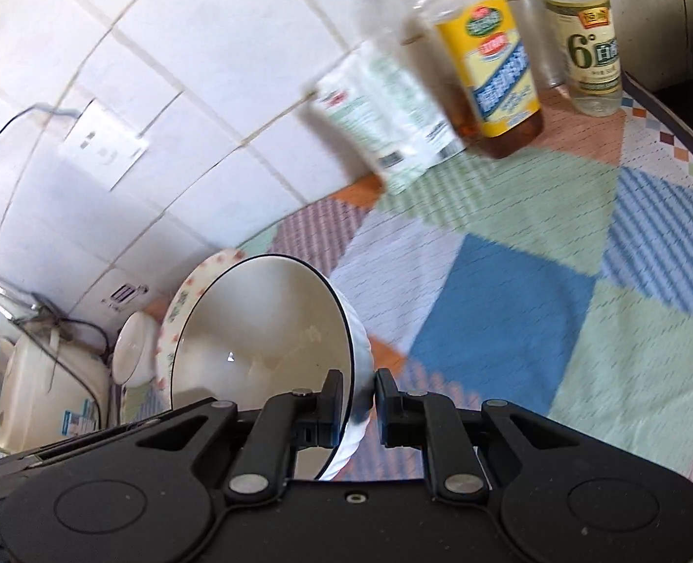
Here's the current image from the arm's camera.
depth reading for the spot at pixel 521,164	31.7 centimetres
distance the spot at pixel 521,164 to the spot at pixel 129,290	60.0 centimetres
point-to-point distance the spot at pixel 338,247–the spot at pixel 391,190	8.5 centimetres
